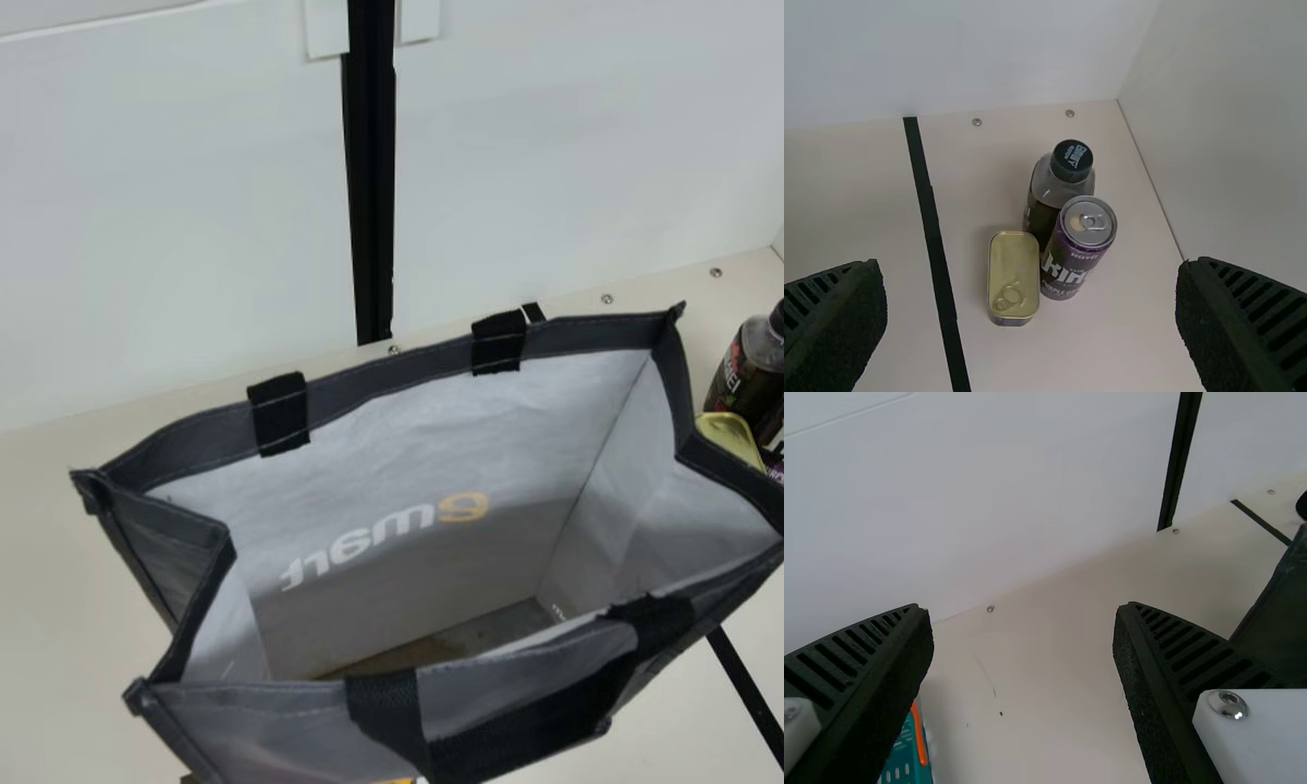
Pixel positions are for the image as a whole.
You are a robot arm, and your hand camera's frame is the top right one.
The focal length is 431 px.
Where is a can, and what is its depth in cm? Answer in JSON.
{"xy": [1078, 250], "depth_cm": 39.4}
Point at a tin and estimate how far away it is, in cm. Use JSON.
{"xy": [1011, 276], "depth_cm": 47.1}
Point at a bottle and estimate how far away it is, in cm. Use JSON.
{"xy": [1054, 195], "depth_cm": 43.0}
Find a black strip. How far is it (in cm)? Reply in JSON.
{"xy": [945, 309], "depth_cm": 48.8}
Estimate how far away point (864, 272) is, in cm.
9.7
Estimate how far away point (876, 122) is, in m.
0.574
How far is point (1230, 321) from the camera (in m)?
0.085
